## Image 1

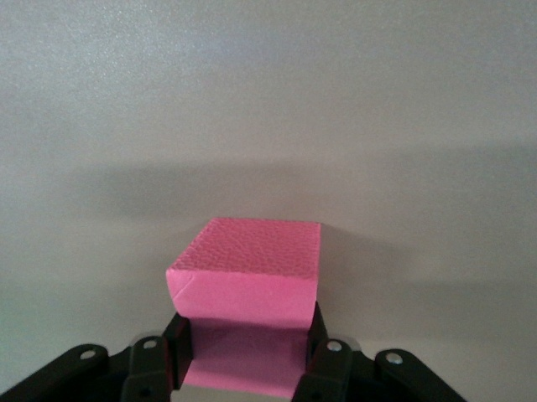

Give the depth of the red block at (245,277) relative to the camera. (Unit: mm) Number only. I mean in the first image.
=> 121
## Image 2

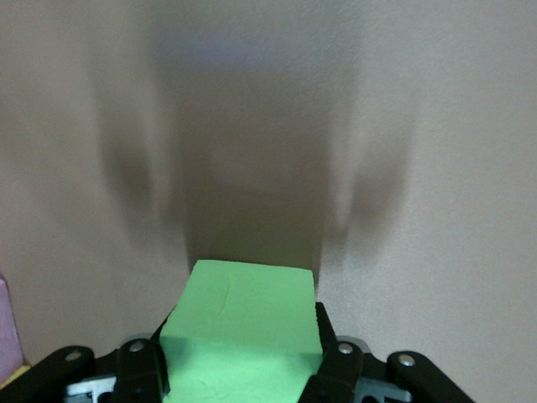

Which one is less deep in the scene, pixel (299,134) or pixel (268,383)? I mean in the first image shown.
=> pixel (268,383)
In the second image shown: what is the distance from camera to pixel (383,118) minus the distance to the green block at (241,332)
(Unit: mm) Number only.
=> 22
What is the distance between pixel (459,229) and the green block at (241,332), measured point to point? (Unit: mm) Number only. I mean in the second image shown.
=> 110
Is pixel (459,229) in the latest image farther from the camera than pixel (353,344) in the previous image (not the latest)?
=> no
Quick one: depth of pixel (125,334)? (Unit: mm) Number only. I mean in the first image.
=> 212
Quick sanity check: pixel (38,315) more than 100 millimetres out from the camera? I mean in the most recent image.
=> yes
